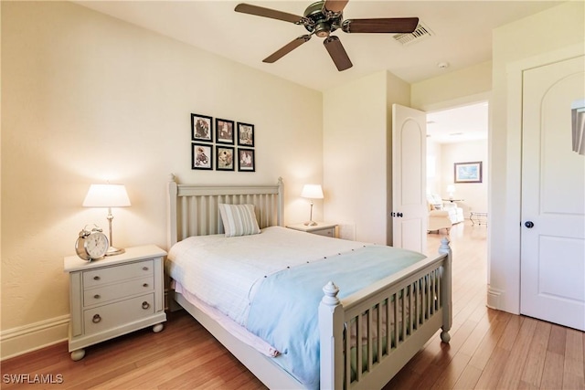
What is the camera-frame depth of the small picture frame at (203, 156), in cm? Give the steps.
Opposite edges: (202, 144), (202, 169)
Real size parallel to the image plane ≈ 28.8 cm
Apparent size = 169 - 144 = 25 px
Focal length ≈ 270 px
Distance from the camera = focal length * real size / apparent size = 270 * 28.8 / 25 = 311.0 cm
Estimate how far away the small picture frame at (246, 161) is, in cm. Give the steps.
Opposite edges: (246, 148), (246, 171)
Real size parallel to the image plane ≈ 29.2 cm
Apparent size = 171 - 148 = 23 px
Distance from the camera = focal length * real size / apparent size = 270 * 29.2 / 23 = 342.8 cm
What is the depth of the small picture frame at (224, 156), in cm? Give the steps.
Opposite edges: (224, 146), (224, 170)
Real size parallel to the image plane ≈ 29.3 cm
Apparent size = 170 - 146 = 24 px
Distance from the camera = focal length * real size / apparent size = 270 * 29.3 / 24 = 329.6 cm
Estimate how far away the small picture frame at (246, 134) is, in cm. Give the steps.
Opposite edges: (245, 123), (245, 146)
Real size parallel to the image plane ≈ 29.4 cm
Apparent size = 146 - 123 = 23 px
Distance from the camera = focal length * real size / apparent size = 270 * 29.4 / 23 = 345.1 cm
